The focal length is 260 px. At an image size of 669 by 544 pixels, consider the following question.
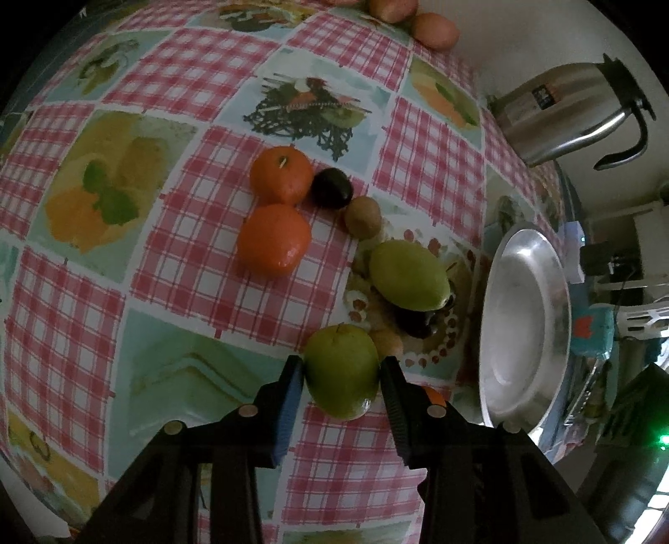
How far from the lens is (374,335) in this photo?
0.152 meters

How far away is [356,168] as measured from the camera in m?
0.168

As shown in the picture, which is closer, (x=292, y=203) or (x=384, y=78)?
(x=292, y=203)

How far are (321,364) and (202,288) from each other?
78 mm

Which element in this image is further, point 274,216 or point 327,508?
point 327,508

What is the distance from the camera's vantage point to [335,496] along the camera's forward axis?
0.462 ft

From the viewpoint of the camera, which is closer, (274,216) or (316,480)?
(274,216)

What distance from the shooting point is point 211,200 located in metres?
0.133

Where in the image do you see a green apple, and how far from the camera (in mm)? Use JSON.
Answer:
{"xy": [341, 370], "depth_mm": 113}

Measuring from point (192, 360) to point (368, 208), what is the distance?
5.28 inches

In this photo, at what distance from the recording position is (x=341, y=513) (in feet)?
0.454

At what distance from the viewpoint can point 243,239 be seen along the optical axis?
113 millimetres

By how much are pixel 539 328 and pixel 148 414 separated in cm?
39.8

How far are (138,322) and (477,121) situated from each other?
0.391 m

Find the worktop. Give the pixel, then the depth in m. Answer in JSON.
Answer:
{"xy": [175, 260], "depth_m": 0.123}

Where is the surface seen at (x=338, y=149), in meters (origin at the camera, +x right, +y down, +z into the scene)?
(0.000, -0.104, 0.164)

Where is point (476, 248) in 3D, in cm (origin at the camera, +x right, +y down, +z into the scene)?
(12.6, -4.2, 21.0)

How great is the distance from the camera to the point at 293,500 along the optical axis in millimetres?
130

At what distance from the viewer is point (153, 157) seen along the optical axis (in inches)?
4.60

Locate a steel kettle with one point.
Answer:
[560, 112]
